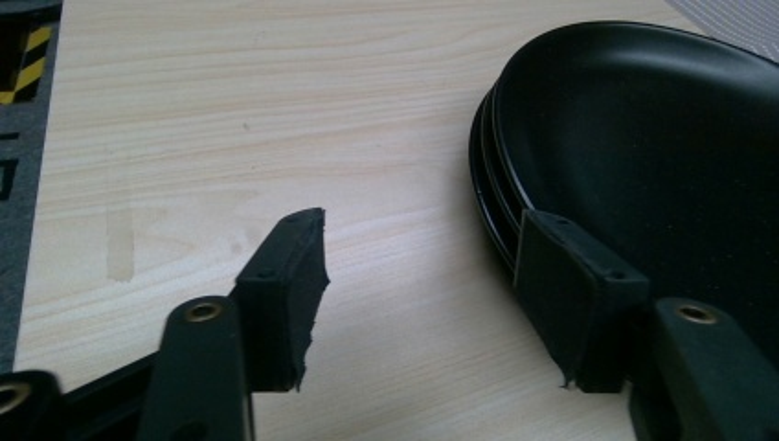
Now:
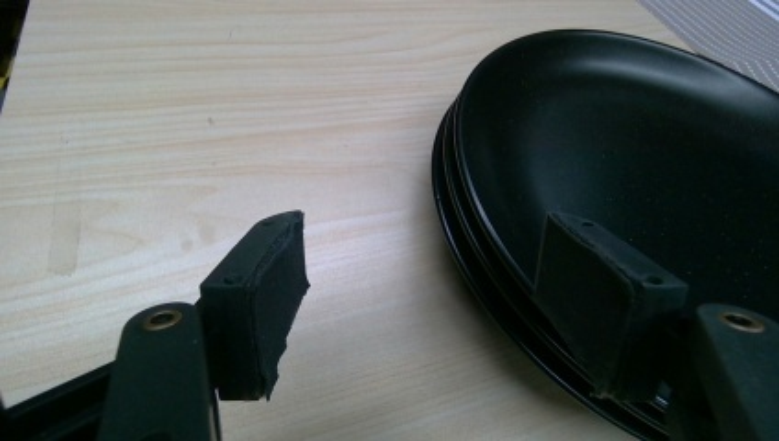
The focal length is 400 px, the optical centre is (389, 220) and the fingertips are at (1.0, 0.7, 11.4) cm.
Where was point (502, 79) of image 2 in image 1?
[532, 73]
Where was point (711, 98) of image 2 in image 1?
[737, 83]
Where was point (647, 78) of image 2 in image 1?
[671, 66]
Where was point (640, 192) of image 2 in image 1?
[671, 179]
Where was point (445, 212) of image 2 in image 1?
[487, 205]
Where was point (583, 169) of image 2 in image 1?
[615, 160]
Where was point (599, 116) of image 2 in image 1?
[627, 107]
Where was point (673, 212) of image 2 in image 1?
[705, 198]
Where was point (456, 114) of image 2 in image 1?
[494, 108]
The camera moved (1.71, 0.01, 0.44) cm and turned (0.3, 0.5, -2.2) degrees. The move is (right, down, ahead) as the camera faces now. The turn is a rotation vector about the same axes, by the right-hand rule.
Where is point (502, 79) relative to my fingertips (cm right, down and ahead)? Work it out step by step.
Match in image 1: (532, 73)
Lens distortion: small
Corrected for the turn = (532, 73) rotated by (-0.3, -0.5, 2.2) degrees = (533, 81)
Shift in x = 533 - 502 = 31 px
Pixels from centre = 533 - 389 = 144 px
Depth = (focal length × move right - pixels from centre × move ahead) / shift = (400 × 1.71 - 144 × 0.44) / 31 = (684 - 63.36) / 31 = 620.64 / 31 = 20.0 cm
Right of the camera = (x - centre x) × depth / focal length = (502 - 389) × 20.0 / 400 = 5.7 cm
Down from the camera = (y - centre y) × depth / focal length = (79 - 220) × 20.0 / 400 = -7.0 cm
Offset = (right, down, depth) - fingertips = (5.7, -7.0, 20.0) - (1.0, 0.7, 11.4) = (4.7, -7.7, 8.6) cm
If I closed now, would that point be between the fingertips? no
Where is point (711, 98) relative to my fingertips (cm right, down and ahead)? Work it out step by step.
Match in image 1: (737, 83)
Lens distortion: small
Corrected for the turn = (737, 83) rotated by (-0.3, -0.5, 2.2) degrees = (735, 100)
Shift in x = 735 - 711 = 24 px
Pixels from centre = 735 - 389 = 346 px
Depth = (focal length × move right - pixels from centre × move ahead) / shift = (400 × 1.71 - 346 × 0.44) / 24 = (684 - 152.24) / 24 = 531.76 / 24 = 22.2 cm
Right of the camera ≈ 18.1 cm
Down from the camera ≈ -6.9 cm
Offset = (right, down, depth) - fingertips = (18.1, -6.9, 22.2) - (1.0, 0.7, 11.4) = (17.1, -7.6, 10.8) cm
If I closed now, would that point be between the fingertips? no
